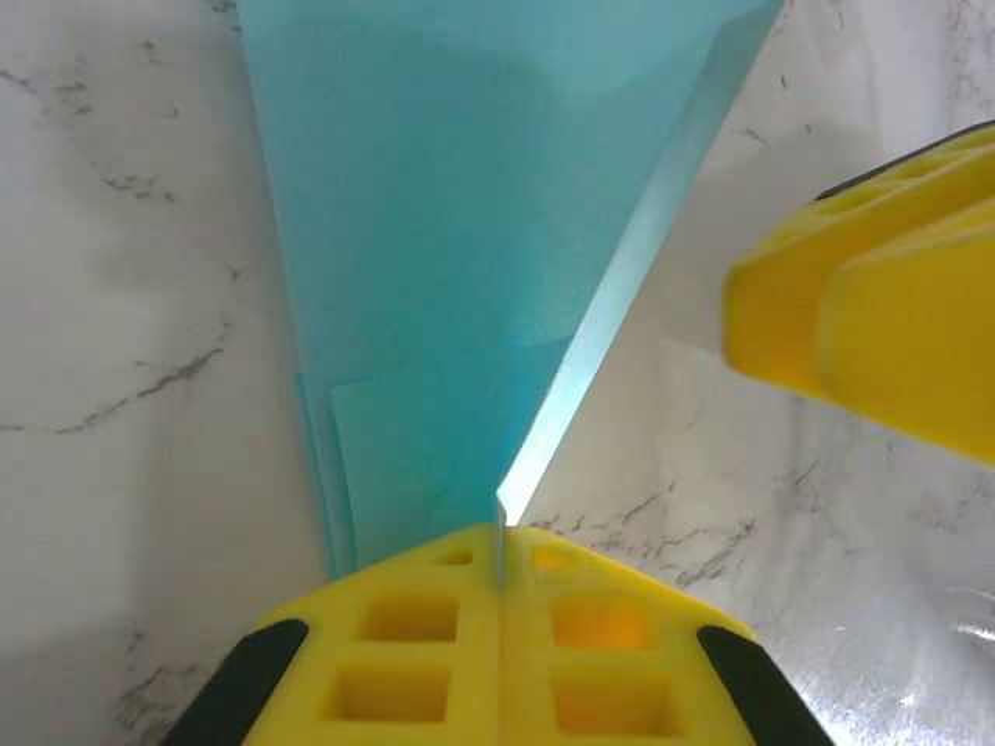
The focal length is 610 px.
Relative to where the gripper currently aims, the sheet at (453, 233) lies 0.8 centimeters to the left and 4.4 centimeters up.
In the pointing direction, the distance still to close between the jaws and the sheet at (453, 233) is 2.7 centimeters.
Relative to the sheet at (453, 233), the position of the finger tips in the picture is lower.
